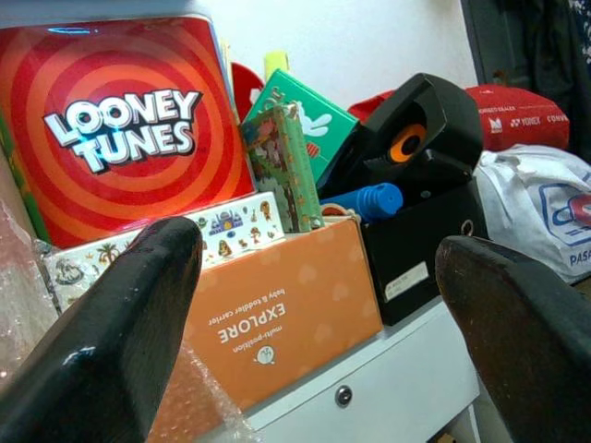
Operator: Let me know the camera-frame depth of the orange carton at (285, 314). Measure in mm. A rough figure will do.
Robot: 364 mm
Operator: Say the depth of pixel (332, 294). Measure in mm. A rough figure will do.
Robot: 390 mm
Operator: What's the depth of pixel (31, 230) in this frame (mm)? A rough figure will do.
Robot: 334 mm
